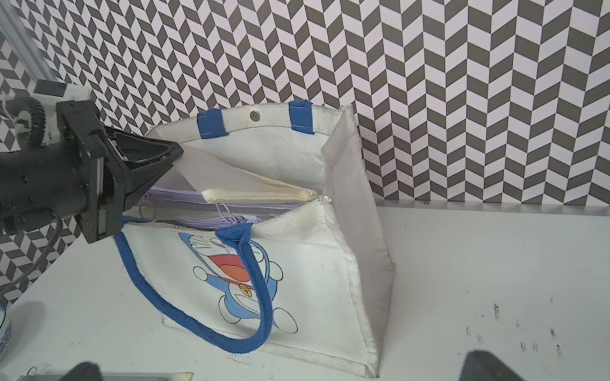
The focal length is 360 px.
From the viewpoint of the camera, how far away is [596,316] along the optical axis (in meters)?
0.428

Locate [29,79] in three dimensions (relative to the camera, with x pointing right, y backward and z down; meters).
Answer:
(-0.583, -0.683, -0.219)

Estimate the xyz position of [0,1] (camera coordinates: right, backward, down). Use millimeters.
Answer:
(-590, -611, -342)

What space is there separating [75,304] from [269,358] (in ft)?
1.237

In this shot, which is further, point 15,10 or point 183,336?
point 15,10

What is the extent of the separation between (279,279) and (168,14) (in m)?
0.440

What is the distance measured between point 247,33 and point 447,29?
0.885 ft

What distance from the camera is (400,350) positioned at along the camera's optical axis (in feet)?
1.441

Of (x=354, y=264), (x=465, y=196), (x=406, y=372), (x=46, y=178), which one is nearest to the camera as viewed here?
(x=46, y=178)

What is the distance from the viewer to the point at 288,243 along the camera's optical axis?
319mm

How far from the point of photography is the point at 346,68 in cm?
51.9

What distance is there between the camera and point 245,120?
18.75 inches

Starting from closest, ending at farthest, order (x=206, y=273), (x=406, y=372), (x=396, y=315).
(x=206, y=273)
(x=406, y=372)
(x=396, y=315)

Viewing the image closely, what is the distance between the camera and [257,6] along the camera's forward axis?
501mm

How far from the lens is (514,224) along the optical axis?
54.6 centimetres

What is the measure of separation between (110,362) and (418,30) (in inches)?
23.21

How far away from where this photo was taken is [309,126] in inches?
17.28

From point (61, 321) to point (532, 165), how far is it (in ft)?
2.469

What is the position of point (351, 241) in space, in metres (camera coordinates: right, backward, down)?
(0.044, -0.367, 0.046)

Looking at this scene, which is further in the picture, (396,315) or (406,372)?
(396,315)

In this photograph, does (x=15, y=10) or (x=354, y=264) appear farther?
(x=15, y=10)

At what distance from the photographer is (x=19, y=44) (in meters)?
0.648

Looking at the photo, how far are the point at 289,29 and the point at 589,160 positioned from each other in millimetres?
415
